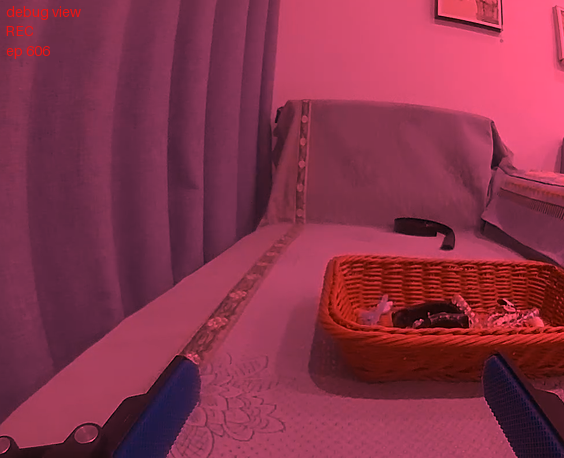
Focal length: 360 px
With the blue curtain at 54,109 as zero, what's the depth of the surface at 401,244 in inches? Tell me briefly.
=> It's 18.4 in farther away.
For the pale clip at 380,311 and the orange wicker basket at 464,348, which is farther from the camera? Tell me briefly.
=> The pale clip.
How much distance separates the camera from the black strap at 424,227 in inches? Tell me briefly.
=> 40.2 in or so.
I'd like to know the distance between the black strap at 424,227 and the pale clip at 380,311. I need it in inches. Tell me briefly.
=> Roughly 30.1 in in a straight line.
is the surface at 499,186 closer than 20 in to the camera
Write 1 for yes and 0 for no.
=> 0
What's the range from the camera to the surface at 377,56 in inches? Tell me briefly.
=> It's roughly 50.2 in from the lens.
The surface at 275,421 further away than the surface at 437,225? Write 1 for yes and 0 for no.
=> 0
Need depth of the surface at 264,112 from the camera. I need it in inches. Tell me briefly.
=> Looks like 51.3 in.
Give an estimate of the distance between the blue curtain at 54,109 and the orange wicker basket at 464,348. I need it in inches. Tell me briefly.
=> About 20.0 in apart.
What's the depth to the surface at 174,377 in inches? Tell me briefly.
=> The surface at 174,377 sits about 3.8 in away.
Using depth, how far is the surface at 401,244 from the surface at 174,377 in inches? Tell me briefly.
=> Around 31.6 in, point to point.
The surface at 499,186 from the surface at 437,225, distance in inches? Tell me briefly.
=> roughly 11.0 in
